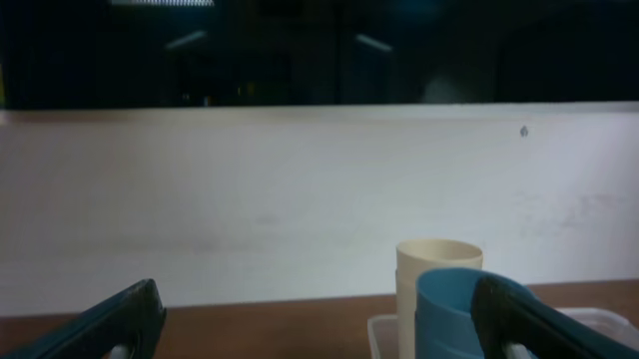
Query: What depth does the camera see the cream cup near (433, 264) at (m)?
Result: It's about 0.310 meters away.
Query: Estimate the distance from the camera to the point at (362, 20). Measure in m.
Result: The depth is 0.672 meters.
Query: Please give distance of the white wall near (250, 199) from the point at (362, 20). Measure in m.
Result: That's roughly 0.436 meters.
Query: Checking: how far is the white wall near (250, 199) from my camera right now (m)?
Result: It's roughly 0.634 meters from the lens.
